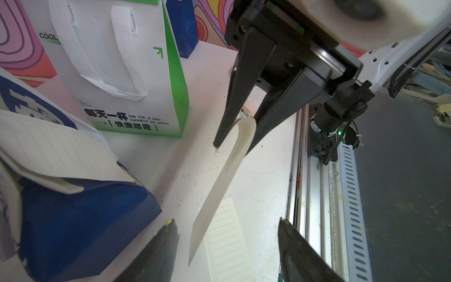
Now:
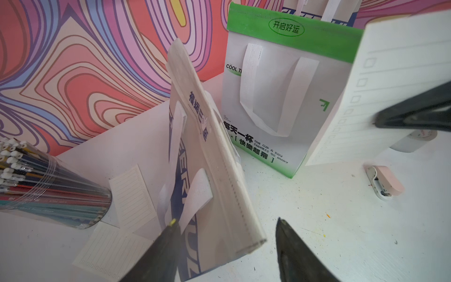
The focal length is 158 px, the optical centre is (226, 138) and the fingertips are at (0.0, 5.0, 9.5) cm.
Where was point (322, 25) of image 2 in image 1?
out of view
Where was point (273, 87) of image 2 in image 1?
[107, 47]
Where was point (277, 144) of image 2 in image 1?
[148, 109]
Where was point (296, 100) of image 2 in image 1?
[131, 53]
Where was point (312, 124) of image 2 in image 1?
[162, 74]
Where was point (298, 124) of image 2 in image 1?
[151, 79]
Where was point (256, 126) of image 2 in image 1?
[115, 97]
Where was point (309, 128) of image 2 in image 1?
[161, 79]
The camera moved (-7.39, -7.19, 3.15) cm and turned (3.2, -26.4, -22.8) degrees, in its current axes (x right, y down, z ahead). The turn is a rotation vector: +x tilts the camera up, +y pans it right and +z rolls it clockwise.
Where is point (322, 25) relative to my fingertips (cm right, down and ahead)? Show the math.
Match in image 1: out of view, so can't triangulate
Depth by eye ≈ 19.1 cm
Right of the camera ≈ 11.7 cm
Down from the camera ≈ -12.8 cm
From the fingertips = (right, down, depth) - fingertips = (11.7, -12.8, 19.1) - (0.0, 5.0, 9.5) = (11.7, -17.8, 9.6) cm
Would the fingertips close on that exact spot? no
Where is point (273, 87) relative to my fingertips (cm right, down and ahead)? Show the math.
Match in image 1: (107, 47)
Lens distortion: small
With the camera's turn undone = (107, 47) rotated by (-3.2, 26.4, 22.8) degrees = (229, 52)
Shift in x = 229 - 273 = -44 px
Pixels from centre = 229 - 226 = 3 px
Depth = (focal length × move right - pixels from centre × move ahead) / shift = (158 × (-7.39) - 3 × 3.15) / (-44) = (-1167.62 - 9.45) / (-44) = -1177.07 / (-44) = 26.8 cm
Right of the camera ≈ 8.0 cm
Down from the camera ≈ -8.2 cm
From the fingertips = (right, down, depth) - fingertips = (8.0, -8.2, 26.8) - (0.0, 5.0, 9.5) = (8.0, -13.2, 17.3) cm
Would the fingertips close on that exact spot? no
